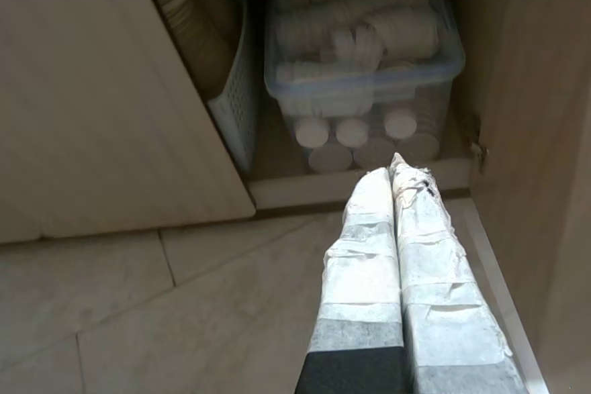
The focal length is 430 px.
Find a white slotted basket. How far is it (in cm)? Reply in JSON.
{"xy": [234, 107], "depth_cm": 72.4}
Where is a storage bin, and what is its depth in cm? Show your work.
Pixel: (365, 57)
Edge pixels: (265, 70), (464, 59)
Size in the image = sqrt((464 - 265)^2 + (70 - 59)^2) = 199 px
Actual size ≈ 30.0 cm
Distance from the camera = focal length * actual size / size in the image = 430 * 30.0 / 199 = 64.8 cm
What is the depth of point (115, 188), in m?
0.715
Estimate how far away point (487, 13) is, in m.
0.579
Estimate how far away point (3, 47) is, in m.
0.484
